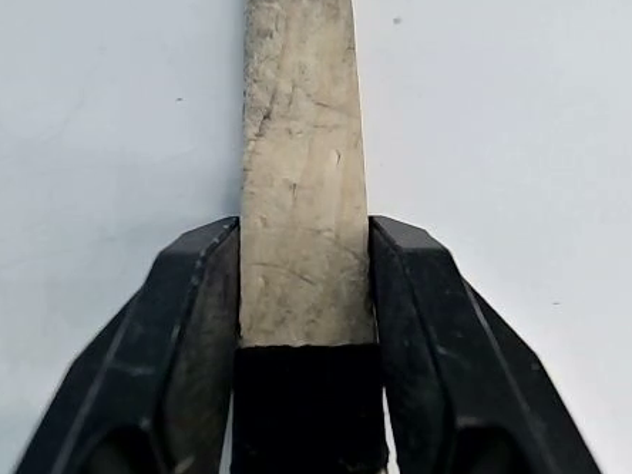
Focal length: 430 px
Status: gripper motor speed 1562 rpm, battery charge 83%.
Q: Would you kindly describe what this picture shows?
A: A worn, beige strip-like object with a black section at its lower end sits between two dark gripper fingers, over a pale, nearly plain surface.
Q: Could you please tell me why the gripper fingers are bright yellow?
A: They aren't yellow; they're dark, nearly black.
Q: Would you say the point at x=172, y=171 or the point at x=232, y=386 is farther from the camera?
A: the point at x=172, y=171
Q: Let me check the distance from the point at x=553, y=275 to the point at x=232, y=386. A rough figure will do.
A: approximately 78 millimeters
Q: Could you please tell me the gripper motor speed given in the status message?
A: The gripper motor speed is given as 1562 rpm.
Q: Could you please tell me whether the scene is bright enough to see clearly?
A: Yes, the scene is brightly lit, though the picture looks a little soft.
